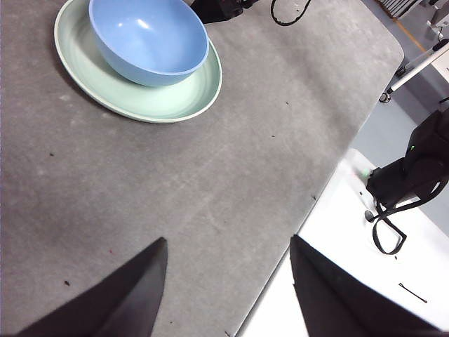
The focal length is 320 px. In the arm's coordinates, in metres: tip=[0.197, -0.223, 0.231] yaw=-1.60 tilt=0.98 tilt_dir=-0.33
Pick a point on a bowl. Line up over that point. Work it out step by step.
Bowl: at (148, 38)
Spot straight below the gripper: (136, 316)
Offset right in the picture: about -0.039 m, after correcting for the viewing angle (in raw pixels, the point is right of the landing spot)
Offset up in the picture: about 0.328 m
Picture right, in the arm's axes = (cos(yaw), sin(yaw)) = (cos(-1.60), sin(-1.60)) = (-0.029, -1.000)
Picture up, in the arm's axes = (-sin(yaw), cos(yaw)) = (1.000, -0.029)
Move = offset right * picture right + offset up * picture up = -0.039 * (-0.029, -1.000) + 0.328 * (1.000, -0.029) = (0.329, 0.029) m
Goal = tip + move = (0.197, -0.223) + (0.329, 0.029) = (0.526, -0.194) m
Length of the move = sqrt(0.329^2 + 0.029^2) = 0.330 m
Lined up before moving (within 0.02 m)? 0.330 >= 0.02, so no
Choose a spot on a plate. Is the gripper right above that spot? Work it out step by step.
Plate: at (162, 98)
Spot straight below the gripper: (136, 316)
Offset right in the picture: about -0.008 m, after correcting for the viewing angle (in raw pixels, the point is right of the landing spot)
Offset up in the picture: about 0.245 m
Picture right, in the arm's axes = (cos(yaw), sin(yaw)) = (cos(-1.60), sin(-1.60)) = (-0.029, -1.000)
Picture up, in the arm's axes = (-sin(yaw), cos(yaw)) = (1.000, -0.029)
Move = offset right * picture right + offset up * picture up = -0.008 * (-0.029, -1.000) + 0.245 * (1.000, -0.029) = (0.245, 0.001) m
Goal = tip + move = (0.197, -0.223) + (0.245, 0.001) = (0.442, -0.222) m
Length of the move = sqrt(0.245^2 + 0.001^2) = 0.245 m
Lined up (within 0.02 m)? 0.245 >= 0.02, so no
